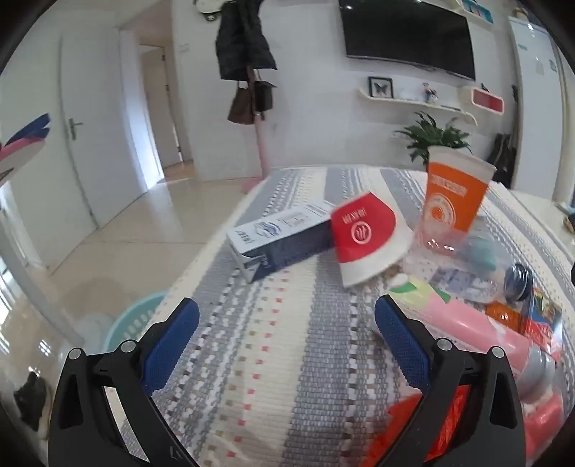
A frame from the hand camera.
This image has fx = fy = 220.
### The red cup seen at [363, 234] nearer to the lens than point [131, 107]?
yep

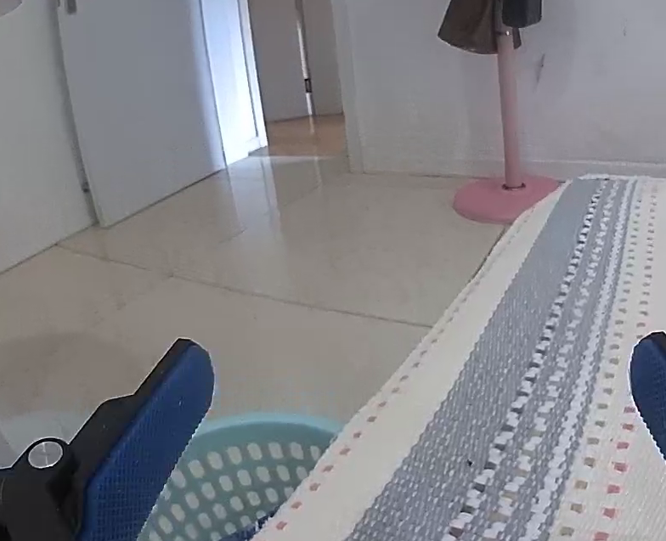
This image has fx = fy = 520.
### The pink coat stand seen at [510, 116] nearer to the lens than the striped cloth seen at [550, 428]?
nope

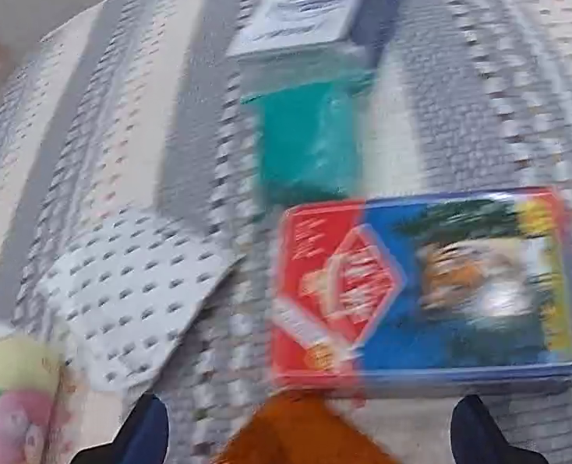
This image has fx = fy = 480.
### Point [28, 210] nearer to the lens than the dotted white wrapper seen at [136, 295]?
nope

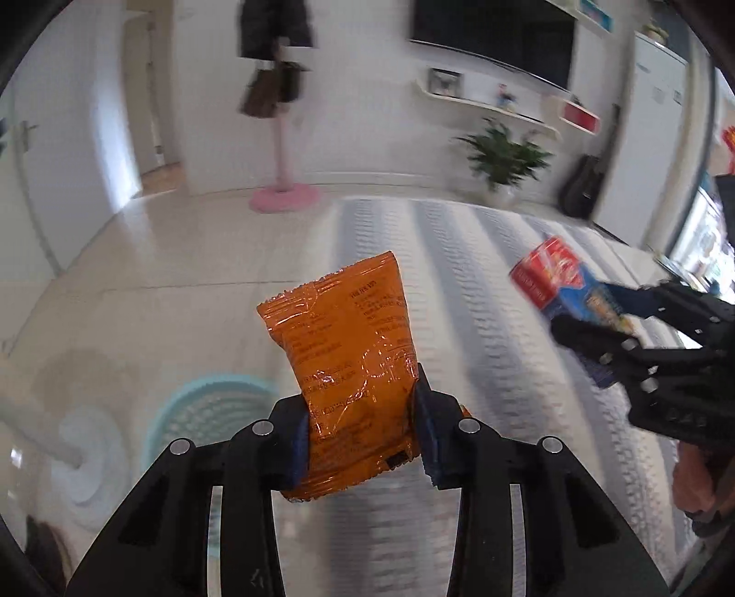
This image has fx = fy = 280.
### The striped rug seen at [482, 284] nearer to the lens than the crinkly orange foil snack packet seen at [342, 349]?
nope

